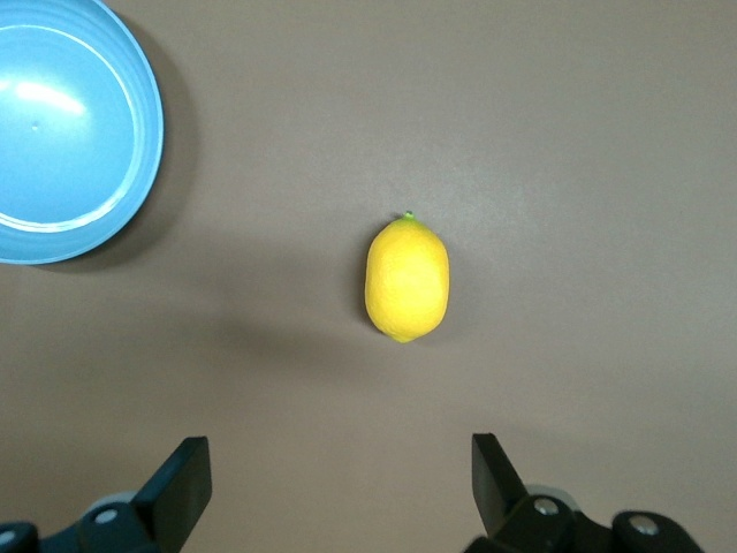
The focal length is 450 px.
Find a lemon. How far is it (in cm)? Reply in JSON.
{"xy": [408, 267], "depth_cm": 29.4}
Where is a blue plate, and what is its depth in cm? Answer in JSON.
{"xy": [81, 100], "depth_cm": 31.9}
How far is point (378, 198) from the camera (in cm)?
34.5
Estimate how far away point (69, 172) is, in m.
0.322
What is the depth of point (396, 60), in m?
0.334
